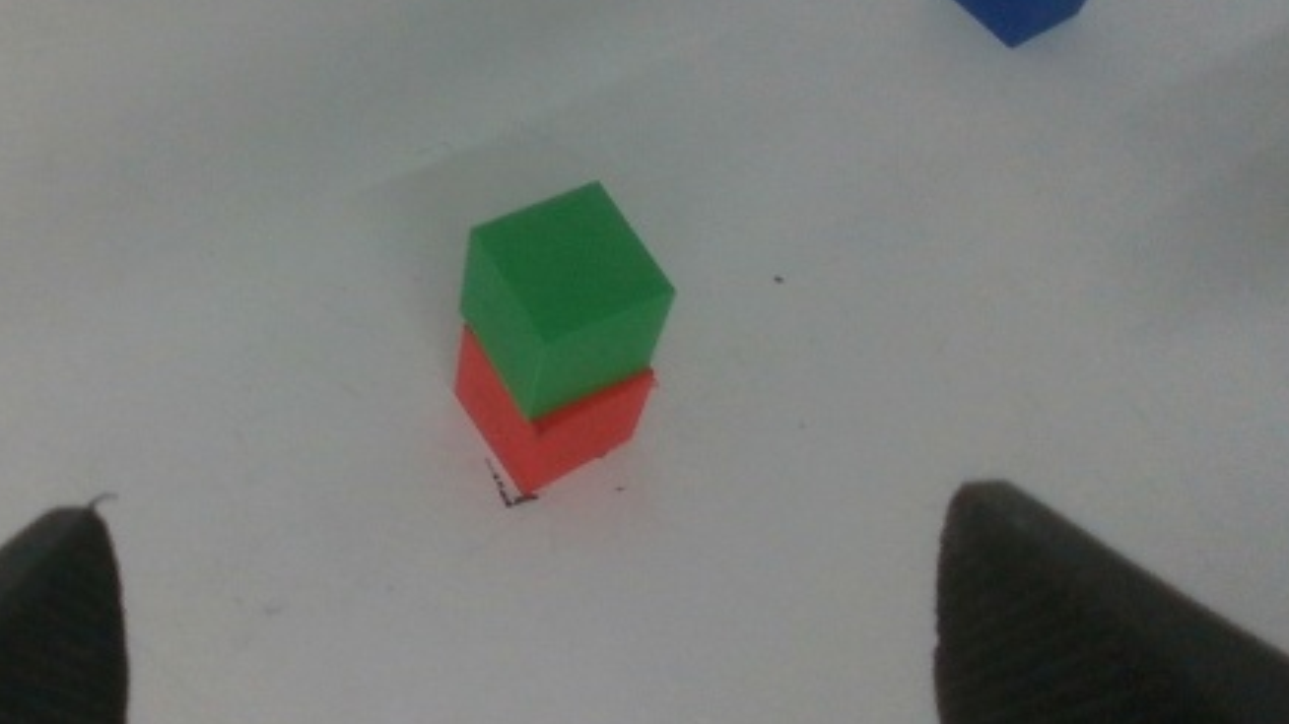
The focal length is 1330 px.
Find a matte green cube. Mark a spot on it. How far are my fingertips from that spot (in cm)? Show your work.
Where the fingertips would meet: at (541, 579), depth: about 11.9 cm
Matte green cube: at (566, 296), depth: about 42.1 cm
Ahead = object depth - fingertip depth = 42.1 - 11.9 = 30.2 cm
Right of the fingertips: about 1.7 cm
Down from the fingertips: about -1.6 cm
Total distance = sqrt(ahead^2 + right^2 + down^2) = sqrt(30.2^2 + 1.7^2 + (-1.6)^2) = 30.3 cm
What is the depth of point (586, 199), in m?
0.443
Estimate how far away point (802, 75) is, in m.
0.620
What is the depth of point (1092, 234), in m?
0.576
